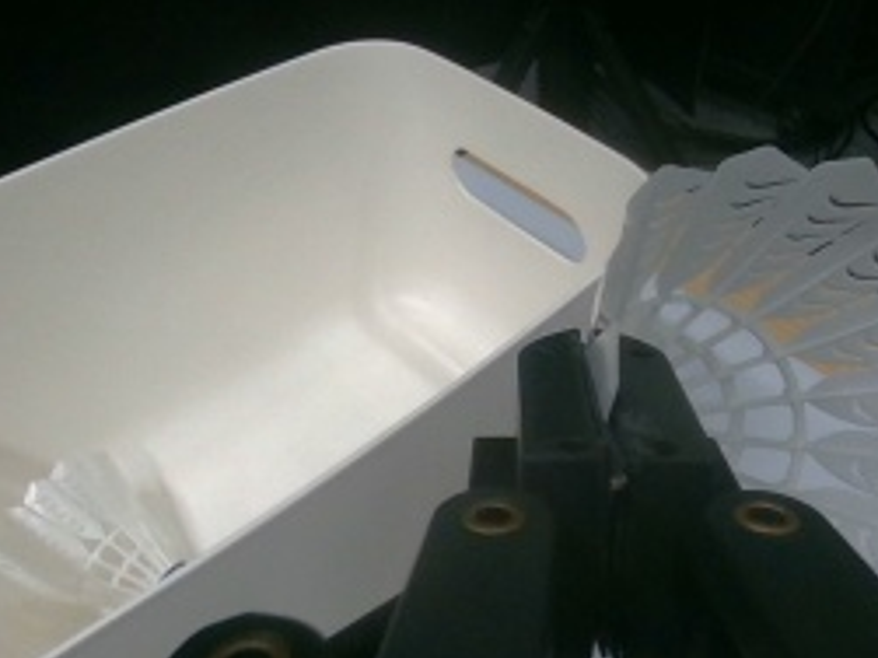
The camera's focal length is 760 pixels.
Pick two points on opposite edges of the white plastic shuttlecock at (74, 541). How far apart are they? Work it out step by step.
Real size ≈ 7.6 cm
Opposite edges: (6, 576), (162, 497)
Size in pixels = √((162 − 6)² + (576 − 497)²) = 175 px
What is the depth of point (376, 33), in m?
1.397
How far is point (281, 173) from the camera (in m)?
0.343
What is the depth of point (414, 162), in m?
0.361
